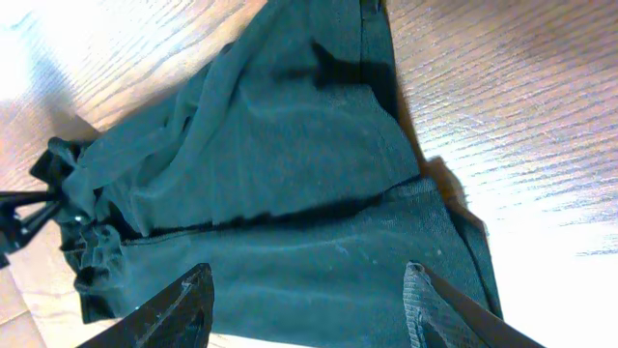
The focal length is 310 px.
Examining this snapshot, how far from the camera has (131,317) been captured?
0.063 m

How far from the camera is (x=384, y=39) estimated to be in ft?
0.593

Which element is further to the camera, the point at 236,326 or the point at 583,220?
the point at 236,326

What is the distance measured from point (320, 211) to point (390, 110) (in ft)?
0.278

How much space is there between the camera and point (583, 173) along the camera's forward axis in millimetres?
151

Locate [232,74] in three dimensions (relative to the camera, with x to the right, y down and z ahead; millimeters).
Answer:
(-53, -69, 223)

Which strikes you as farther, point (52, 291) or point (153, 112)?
point (52, 291)

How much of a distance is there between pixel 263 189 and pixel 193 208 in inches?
3.76

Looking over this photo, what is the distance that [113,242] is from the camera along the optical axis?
15.57 inches

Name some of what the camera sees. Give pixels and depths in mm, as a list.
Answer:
- shirt (291, 164): 225 mm

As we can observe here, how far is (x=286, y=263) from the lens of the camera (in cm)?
24.4

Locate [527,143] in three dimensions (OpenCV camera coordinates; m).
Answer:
(0.114, -0.015, 0.160)

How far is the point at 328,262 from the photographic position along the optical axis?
225mm

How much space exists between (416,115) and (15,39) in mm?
552

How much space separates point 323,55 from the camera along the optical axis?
7.81 inches

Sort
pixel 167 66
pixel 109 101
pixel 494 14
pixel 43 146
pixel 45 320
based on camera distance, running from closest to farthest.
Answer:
pixel 494 14 → pixel 167 66 → pixel 109 101 → pixel 43 146 → pixel 45 320

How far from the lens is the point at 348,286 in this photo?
22.2cm
